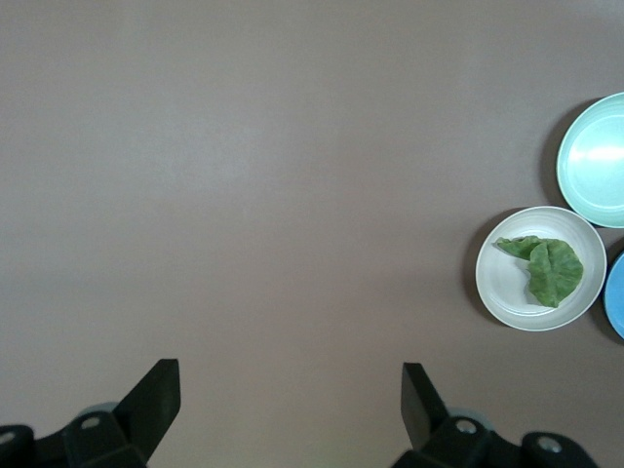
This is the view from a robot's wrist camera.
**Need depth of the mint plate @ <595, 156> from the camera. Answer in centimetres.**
56.6 centimeters.

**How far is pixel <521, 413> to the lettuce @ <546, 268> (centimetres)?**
26.2 centimeters.

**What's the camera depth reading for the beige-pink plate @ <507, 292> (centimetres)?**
60.3 centimeters.

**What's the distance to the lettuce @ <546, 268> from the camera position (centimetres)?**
57.4 centimeters.

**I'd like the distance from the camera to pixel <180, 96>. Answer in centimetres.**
59.0 centimeters.

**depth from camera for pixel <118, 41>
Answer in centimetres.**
58.2 centimeters.

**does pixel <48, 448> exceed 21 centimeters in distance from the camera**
No.

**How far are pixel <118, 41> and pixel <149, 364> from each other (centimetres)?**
53.3 centimeters.

